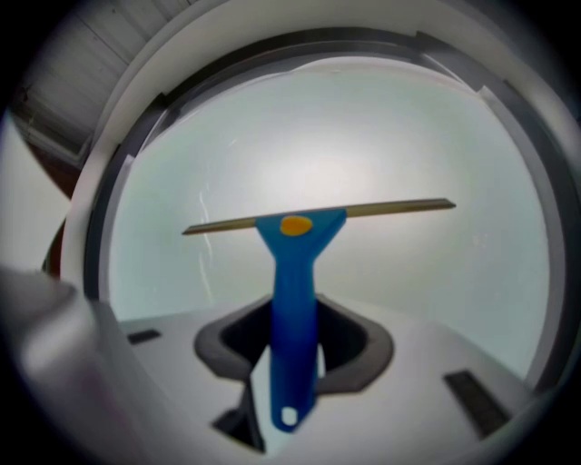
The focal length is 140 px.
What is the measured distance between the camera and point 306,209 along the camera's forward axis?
155 millimetres

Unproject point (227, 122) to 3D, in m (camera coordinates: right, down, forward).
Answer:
(-0.147, -0.238, 0.240)

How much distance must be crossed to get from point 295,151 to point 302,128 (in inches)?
1.94

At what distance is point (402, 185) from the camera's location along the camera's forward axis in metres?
0.14

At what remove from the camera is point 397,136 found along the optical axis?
148 mm

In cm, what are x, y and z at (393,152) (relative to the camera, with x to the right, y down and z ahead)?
(13.5, -10.4, 14.5)

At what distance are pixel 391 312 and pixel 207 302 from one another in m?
0.23

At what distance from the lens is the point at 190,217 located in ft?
0.65

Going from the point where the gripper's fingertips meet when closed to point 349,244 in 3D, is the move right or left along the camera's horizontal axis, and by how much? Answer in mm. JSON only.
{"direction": "right", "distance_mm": 65}

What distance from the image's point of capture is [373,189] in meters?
0.14

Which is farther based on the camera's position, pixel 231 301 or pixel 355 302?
pixel 231 301

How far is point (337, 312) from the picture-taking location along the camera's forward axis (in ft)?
0.23

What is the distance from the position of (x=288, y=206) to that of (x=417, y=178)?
0.17m

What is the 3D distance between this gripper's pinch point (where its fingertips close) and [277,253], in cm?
3.4

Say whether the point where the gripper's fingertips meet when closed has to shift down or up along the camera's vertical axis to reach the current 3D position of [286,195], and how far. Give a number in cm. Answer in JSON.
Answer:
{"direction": "up", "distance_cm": 9.4}

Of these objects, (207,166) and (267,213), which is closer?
(267,213)

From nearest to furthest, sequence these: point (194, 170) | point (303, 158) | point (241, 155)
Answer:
point (303, 158), point (241, 155), point (194, 170)

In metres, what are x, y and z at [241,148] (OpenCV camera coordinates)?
(-0.087, -0.137, 0.204)

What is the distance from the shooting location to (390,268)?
121 mm

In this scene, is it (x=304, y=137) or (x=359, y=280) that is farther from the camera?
(x=304, y=137)

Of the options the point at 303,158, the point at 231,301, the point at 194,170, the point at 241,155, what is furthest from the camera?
the point at 194,170

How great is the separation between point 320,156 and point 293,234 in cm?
11.8

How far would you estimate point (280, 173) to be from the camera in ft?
0.57

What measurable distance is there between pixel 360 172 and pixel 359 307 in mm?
153

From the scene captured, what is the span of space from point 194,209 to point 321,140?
0.23m

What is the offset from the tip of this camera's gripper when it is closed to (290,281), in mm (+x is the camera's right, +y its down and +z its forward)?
(5, -15, -12)

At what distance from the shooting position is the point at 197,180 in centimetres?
21.5
